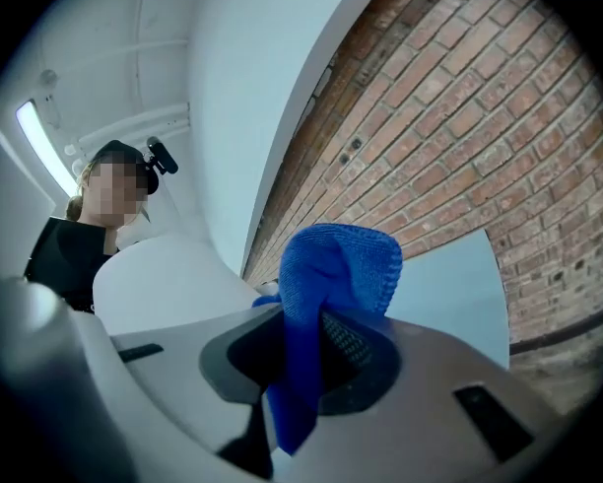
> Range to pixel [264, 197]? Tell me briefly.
Close to 87.5 centimeters.
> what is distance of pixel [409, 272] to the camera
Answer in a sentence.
It's roughly 44.2 centimeters from the lens.
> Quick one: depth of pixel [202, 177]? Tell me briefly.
153.3 centimeters or so.
